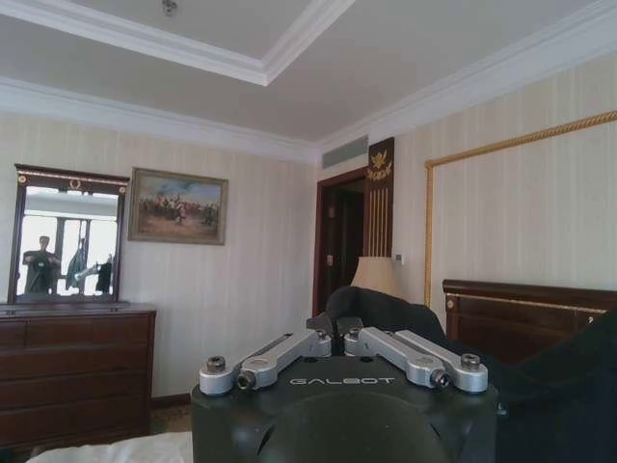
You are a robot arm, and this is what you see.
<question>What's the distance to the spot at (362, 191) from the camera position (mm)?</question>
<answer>3535 millimetres</answer>
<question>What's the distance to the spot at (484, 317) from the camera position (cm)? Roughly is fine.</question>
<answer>211 centimetres</answer>
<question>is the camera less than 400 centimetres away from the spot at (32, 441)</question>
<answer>yep</answer>
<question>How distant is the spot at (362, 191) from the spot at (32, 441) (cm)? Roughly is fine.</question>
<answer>301 centimetres</answer>
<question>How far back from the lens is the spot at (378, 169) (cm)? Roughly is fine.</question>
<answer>304 centimetres</answer>
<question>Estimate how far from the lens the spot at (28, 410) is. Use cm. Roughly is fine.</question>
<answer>230 centimetres</answer>
